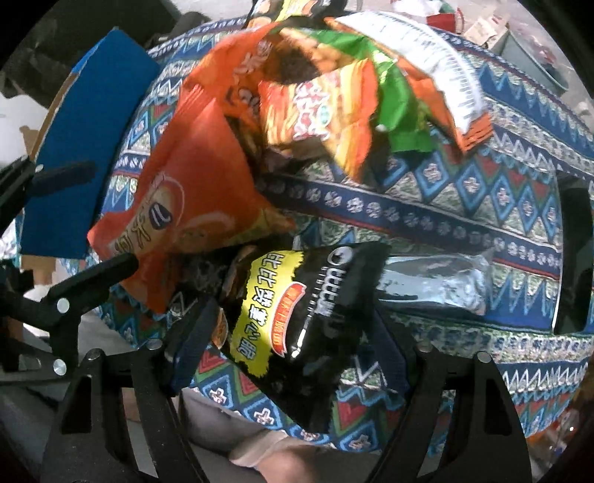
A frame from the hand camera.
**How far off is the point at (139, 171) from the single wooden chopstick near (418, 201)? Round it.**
Not in this picture.

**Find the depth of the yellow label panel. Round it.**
10cm.

